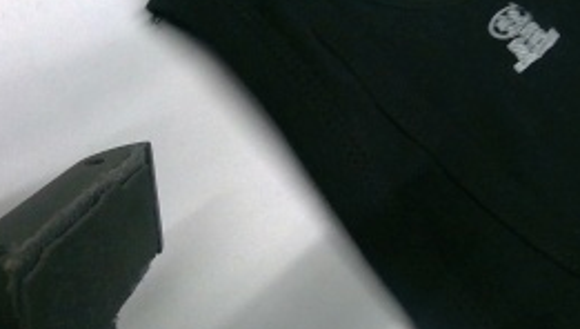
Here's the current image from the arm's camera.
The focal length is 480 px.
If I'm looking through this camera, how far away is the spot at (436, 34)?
around 6.4 in

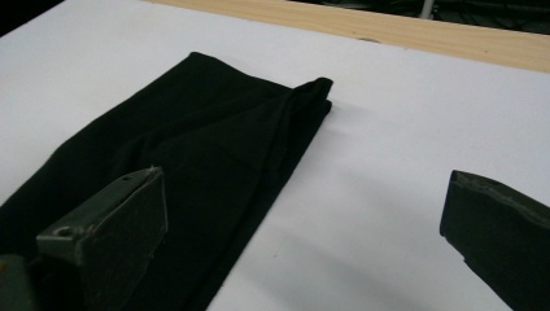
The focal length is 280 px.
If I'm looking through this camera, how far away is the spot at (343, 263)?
around 6.8 in

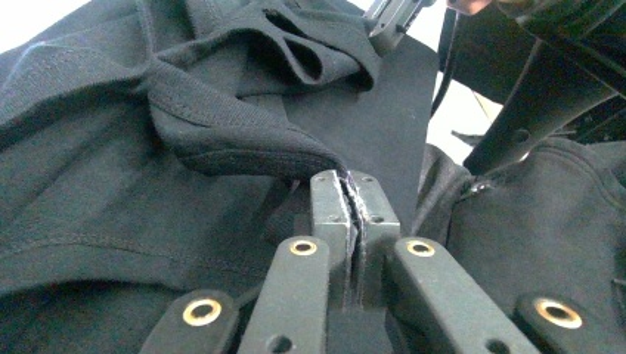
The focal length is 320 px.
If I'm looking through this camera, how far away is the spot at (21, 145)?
around 4.3 in

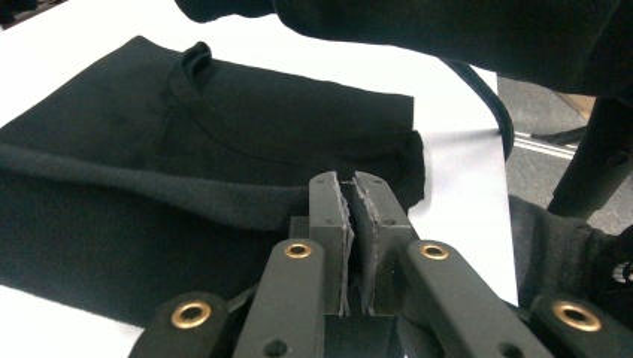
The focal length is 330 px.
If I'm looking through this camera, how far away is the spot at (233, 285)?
around 7.4 in

